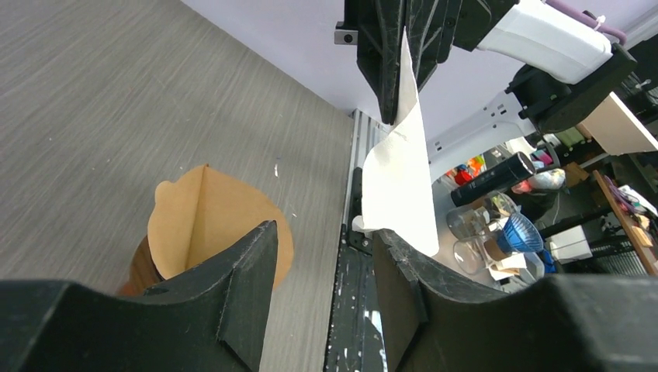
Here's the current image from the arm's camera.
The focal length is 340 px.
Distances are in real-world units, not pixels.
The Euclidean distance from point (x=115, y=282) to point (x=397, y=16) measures 15.4 inches.
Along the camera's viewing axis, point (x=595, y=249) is 122.0 inches out.
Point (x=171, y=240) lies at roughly 9.7 inches from the camera.
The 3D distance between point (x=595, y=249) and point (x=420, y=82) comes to 151.2 inches.
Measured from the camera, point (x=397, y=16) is 6.7 inches away.
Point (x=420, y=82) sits 8.0 inches from the camera.
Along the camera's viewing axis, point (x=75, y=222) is 14.9 inches out.
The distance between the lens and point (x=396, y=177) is 6.5 inches.
